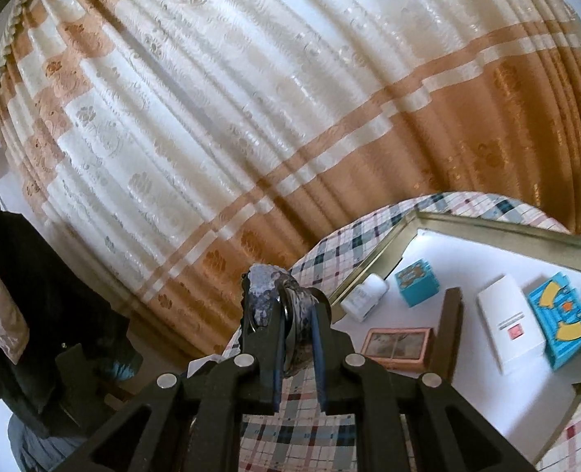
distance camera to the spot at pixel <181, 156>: 0.59 metres
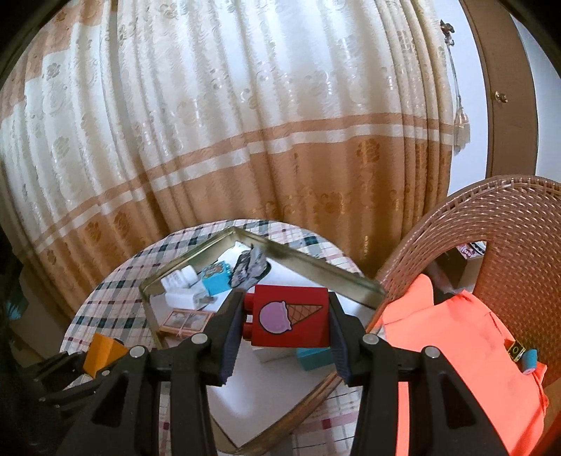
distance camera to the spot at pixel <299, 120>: 0.51 metres
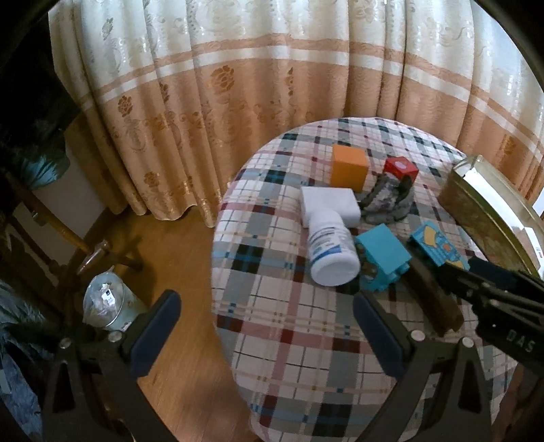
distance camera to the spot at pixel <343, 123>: 0.33 metres
